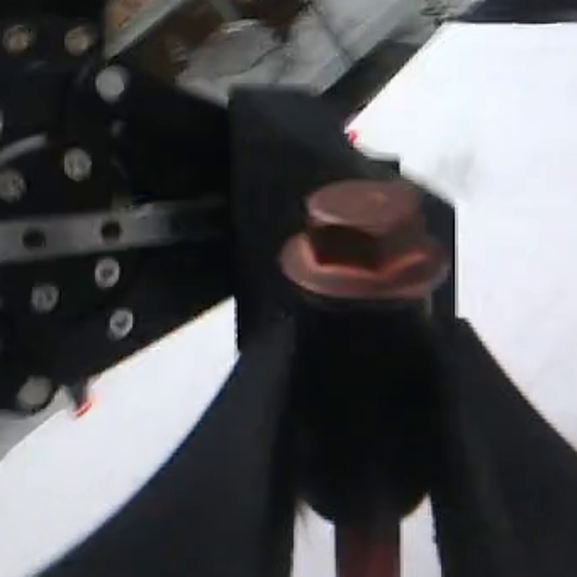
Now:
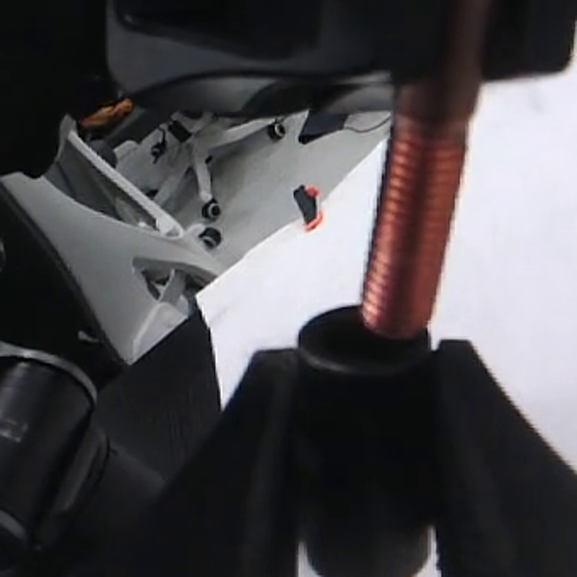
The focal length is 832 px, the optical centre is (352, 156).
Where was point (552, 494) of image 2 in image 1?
on the gripper
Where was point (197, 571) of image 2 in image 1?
on the gripper
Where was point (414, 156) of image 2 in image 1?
moved
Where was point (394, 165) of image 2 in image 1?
moved
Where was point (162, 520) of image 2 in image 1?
on the gripper
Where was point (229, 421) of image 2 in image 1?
on the gripper
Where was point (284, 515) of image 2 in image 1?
on the gripper
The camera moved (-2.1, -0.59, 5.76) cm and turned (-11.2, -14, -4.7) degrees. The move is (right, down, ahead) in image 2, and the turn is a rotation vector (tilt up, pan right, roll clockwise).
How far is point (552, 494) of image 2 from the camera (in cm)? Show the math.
Same point in image 1: it moves with the camera, so can't triangulate
Estimated depth ≈ 8.0 cm
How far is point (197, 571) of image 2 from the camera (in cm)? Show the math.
Same point in image 1: it moves with the camera, so can't triangulate
Estimated depth ≈ 7.0 cm
